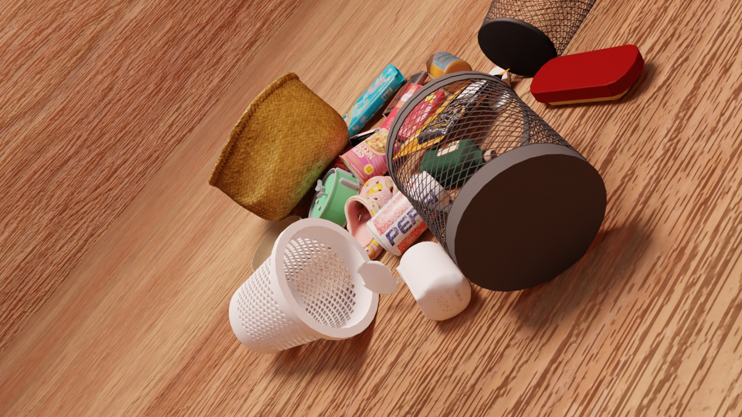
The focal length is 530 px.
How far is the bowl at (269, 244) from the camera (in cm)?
113.4
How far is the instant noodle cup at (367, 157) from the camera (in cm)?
109.0
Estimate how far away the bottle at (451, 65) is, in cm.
114.8
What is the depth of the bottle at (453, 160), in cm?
89.0
